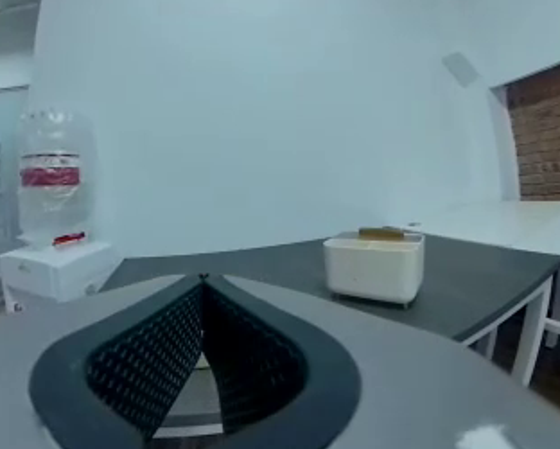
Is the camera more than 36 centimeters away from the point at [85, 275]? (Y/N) Y
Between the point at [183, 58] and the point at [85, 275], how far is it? 87.1 centimeters
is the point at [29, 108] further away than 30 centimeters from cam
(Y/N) Y
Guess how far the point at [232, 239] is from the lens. 106.7 centimeters
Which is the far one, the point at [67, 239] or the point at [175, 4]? the point at [175, 4]
